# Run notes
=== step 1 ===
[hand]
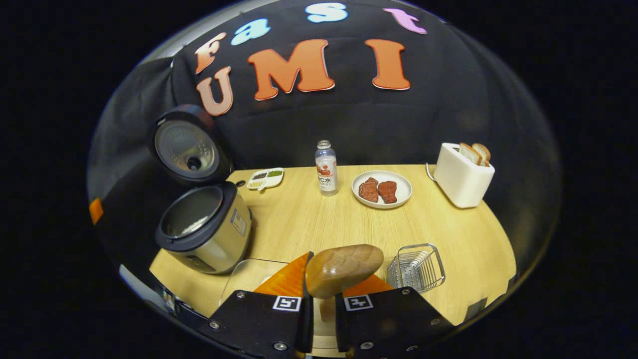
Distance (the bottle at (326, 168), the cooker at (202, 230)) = 365 mm.
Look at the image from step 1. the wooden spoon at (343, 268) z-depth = 70 mm.
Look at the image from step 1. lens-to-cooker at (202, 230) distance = 226 mm.
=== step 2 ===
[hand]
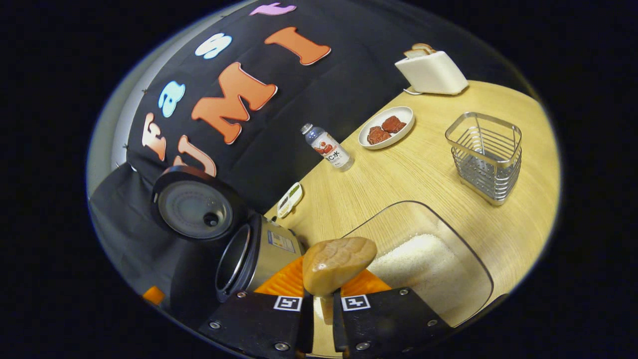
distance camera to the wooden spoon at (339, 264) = 74 mm.
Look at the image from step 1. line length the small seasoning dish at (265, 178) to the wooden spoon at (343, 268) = 646 mm.
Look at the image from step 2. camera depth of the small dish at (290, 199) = 635 mm.
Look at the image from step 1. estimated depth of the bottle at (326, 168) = 461 mm.
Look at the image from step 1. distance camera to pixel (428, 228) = 329 mm.
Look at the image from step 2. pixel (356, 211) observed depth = 337 mm.
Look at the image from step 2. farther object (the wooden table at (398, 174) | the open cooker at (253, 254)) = The wooden table.
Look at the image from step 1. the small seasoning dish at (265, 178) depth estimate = 663 mm.
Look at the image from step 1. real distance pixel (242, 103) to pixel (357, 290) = 821 mm.
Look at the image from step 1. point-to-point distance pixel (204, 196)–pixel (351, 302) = 403 mm.
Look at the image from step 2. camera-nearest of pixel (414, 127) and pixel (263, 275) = Pixel (263, 275).
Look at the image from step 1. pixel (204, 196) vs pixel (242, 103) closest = Pixel (204, 196).
